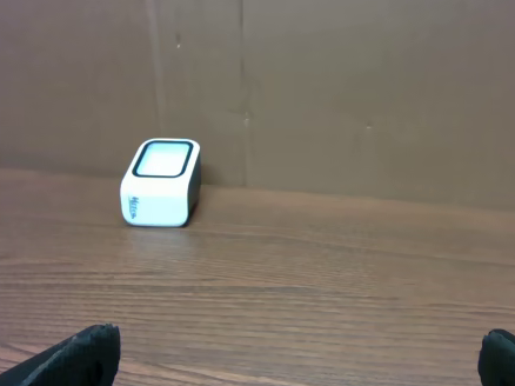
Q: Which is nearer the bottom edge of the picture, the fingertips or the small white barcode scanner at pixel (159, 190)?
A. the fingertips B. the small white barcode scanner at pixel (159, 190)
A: A
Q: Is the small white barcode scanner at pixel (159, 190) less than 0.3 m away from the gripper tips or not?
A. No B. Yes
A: A
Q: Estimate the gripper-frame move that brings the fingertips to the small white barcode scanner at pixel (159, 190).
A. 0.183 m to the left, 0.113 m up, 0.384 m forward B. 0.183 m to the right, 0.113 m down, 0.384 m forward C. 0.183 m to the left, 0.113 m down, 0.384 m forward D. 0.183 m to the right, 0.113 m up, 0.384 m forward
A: C
